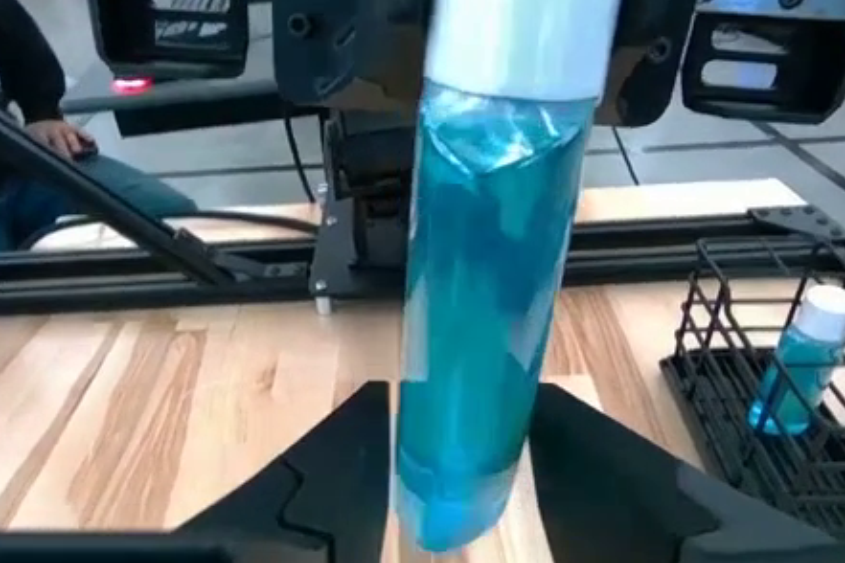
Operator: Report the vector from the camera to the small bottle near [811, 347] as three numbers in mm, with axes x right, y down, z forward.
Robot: (210, 25, 314)
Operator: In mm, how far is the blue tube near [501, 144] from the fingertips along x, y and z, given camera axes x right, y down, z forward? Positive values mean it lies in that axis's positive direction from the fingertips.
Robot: (1, -36, -39)
